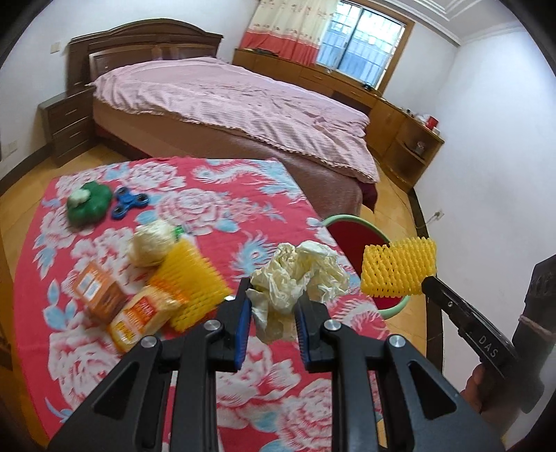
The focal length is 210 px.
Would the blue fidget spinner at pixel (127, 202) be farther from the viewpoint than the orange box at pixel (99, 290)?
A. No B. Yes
B.
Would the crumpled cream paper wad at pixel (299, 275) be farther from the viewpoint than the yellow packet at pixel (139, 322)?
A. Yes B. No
B.
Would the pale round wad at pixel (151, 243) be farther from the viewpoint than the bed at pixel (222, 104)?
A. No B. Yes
A.
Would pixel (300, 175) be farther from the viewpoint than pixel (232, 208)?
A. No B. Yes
B.
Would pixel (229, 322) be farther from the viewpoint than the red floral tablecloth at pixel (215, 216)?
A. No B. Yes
A.
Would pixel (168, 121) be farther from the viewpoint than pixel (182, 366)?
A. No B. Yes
B.
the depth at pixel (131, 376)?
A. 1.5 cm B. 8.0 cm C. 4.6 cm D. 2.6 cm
C.
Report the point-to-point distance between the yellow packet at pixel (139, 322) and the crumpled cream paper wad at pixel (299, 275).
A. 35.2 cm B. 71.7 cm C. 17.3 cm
C.
